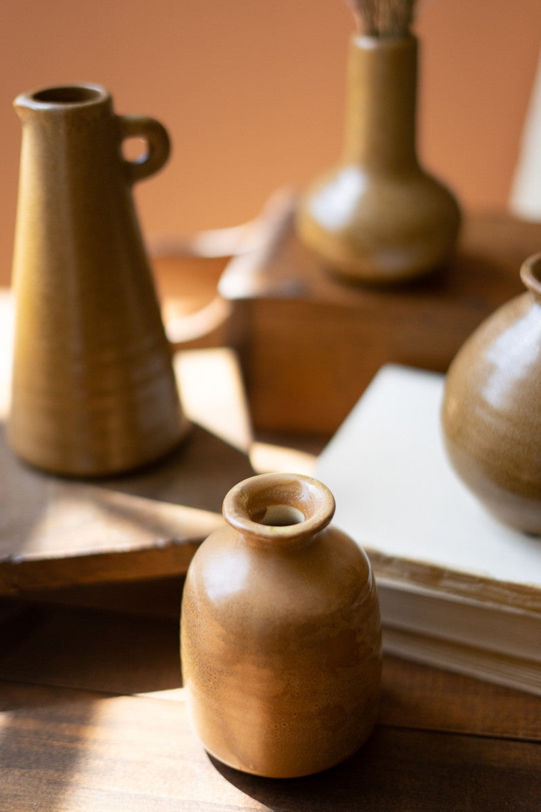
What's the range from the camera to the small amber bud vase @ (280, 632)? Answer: 0.356 m
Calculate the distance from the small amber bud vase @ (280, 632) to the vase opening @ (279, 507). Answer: 0.047 m
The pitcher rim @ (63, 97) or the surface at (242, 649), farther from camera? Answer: the pitcher rim @ (63, 97)
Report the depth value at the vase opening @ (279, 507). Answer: 0.385 m
